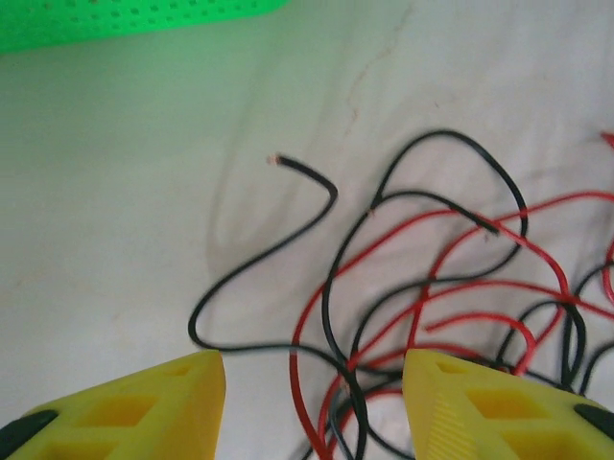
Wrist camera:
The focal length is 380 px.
For a student exercise: find the displacement, in the gripper frame, from the fingertips to the green basket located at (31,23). (in m) Answer in JSON. Use signs: + is right and up and forward.
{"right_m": -0.102, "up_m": 0.081, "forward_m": 0.084}

